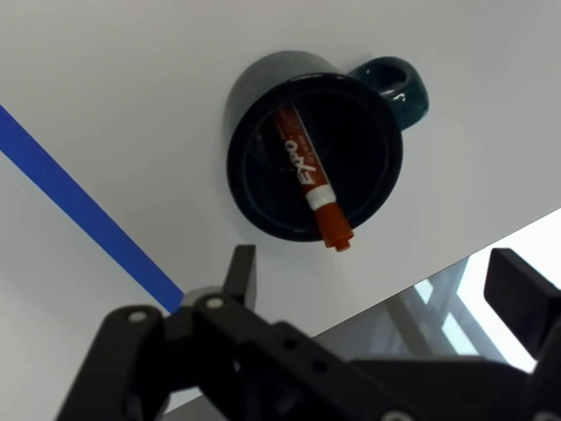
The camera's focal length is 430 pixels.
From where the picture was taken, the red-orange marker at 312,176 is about 0.256 m away.
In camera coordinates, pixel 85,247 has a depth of 0.347 m.
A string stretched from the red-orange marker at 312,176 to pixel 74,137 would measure 0.172 m.
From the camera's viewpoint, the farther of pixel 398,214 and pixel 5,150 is pixel 398,214.
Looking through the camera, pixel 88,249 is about 0.349 m away.
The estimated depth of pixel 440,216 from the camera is 0.389 m.
